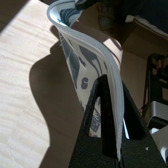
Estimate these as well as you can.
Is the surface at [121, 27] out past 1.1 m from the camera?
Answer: Yes
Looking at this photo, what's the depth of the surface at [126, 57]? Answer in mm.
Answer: Maybe 1553 mm.
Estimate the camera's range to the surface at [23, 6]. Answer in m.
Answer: 0.331 m or so.
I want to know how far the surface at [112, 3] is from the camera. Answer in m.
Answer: Around 1.712 m.
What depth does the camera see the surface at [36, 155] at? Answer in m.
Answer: I'd say 0.206 m.
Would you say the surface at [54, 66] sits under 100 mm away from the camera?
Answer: No
